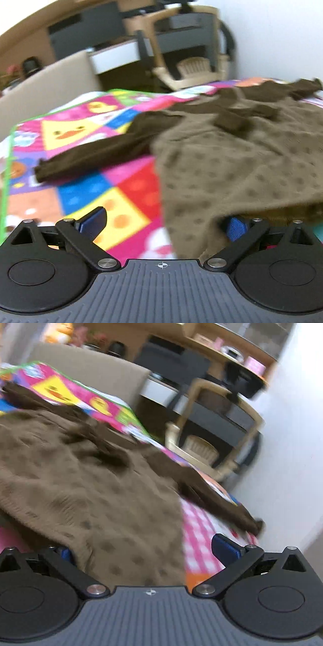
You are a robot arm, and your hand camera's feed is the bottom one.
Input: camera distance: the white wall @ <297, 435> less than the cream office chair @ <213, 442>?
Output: yes
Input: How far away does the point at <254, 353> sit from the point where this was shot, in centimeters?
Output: 138.8 centimeters
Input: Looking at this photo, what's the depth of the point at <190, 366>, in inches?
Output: 60.3 inches
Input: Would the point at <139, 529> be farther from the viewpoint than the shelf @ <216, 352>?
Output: no
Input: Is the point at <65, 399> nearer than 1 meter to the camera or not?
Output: yes
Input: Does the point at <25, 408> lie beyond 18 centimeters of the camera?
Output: yes
